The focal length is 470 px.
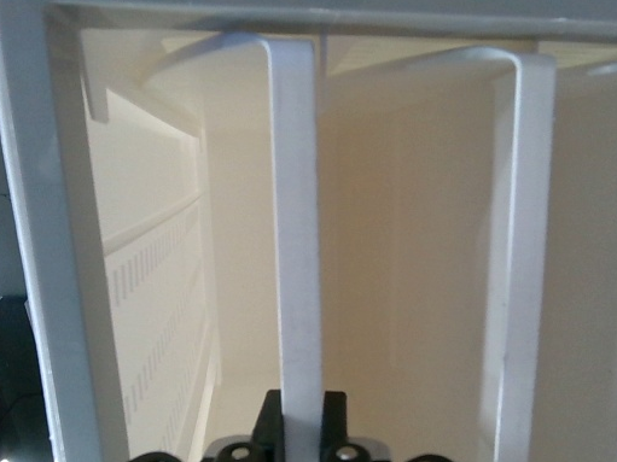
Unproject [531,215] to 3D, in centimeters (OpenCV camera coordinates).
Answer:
(6.7, -0.5, 13.7)

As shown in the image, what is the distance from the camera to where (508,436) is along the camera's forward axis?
14.8cm

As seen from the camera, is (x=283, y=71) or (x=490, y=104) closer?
(x=283, y=71)

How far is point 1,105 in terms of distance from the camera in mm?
109

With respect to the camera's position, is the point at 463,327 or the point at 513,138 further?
the point at 463,327

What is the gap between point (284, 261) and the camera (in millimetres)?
126

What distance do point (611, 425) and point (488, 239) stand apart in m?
0.107

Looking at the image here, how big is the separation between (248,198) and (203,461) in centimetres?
36.9

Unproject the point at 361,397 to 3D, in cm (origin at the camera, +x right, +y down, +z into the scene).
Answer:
(3.2, 10.0, 27.5)

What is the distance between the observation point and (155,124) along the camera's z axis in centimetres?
23.6

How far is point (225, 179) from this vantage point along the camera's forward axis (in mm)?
469

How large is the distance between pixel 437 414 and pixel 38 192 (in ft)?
0.568

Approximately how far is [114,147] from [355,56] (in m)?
0.083

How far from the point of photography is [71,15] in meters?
0.113

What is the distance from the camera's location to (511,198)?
0.138m

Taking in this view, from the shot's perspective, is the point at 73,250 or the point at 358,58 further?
the point at 358,58

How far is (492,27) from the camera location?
12.5 centimetres

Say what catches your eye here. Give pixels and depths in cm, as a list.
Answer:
- drawer (300, 205): 12.5 cm
